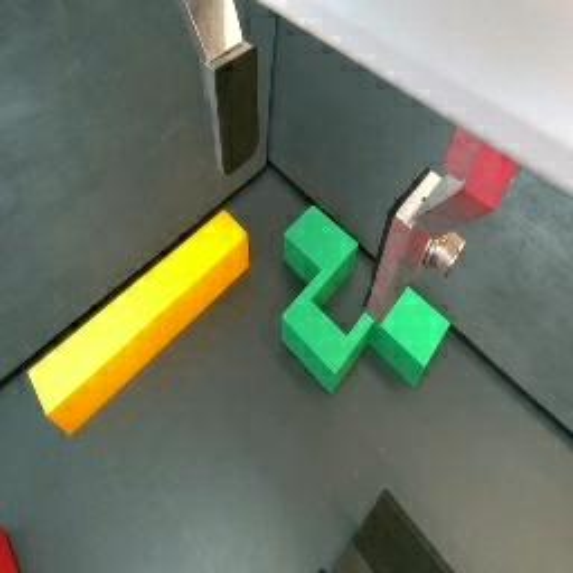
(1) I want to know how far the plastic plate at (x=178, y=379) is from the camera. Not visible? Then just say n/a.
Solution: n/a
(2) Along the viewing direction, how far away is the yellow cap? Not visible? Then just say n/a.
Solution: n/a
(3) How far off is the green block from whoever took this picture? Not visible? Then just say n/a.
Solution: Roughly 29.7 centimetres.
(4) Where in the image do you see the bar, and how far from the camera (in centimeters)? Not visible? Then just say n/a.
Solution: (x=146, y=321), 29.5 centimetres
